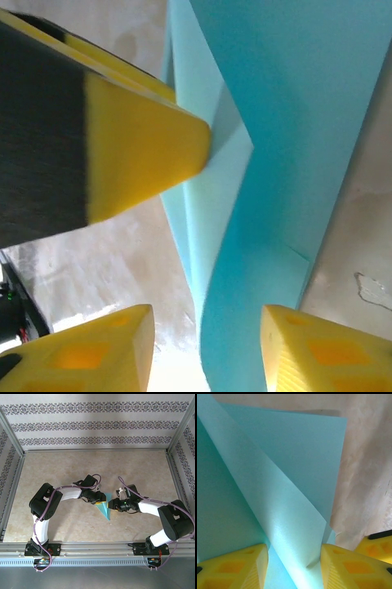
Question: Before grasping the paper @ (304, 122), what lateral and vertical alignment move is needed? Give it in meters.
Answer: Right by 0.029 m / up by 0.051 m

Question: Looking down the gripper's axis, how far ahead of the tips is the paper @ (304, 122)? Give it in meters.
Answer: Roughly 0.028 m

